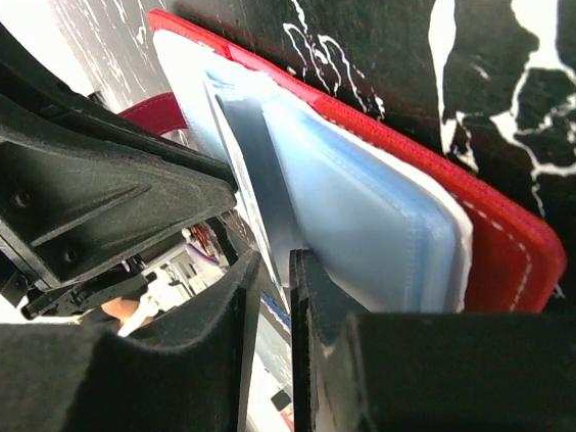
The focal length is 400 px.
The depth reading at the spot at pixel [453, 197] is 6.8 centimeters.
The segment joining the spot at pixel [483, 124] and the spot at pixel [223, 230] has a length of 27.8 centimeters.
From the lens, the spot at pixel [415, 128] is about 7.6 centimeters away.
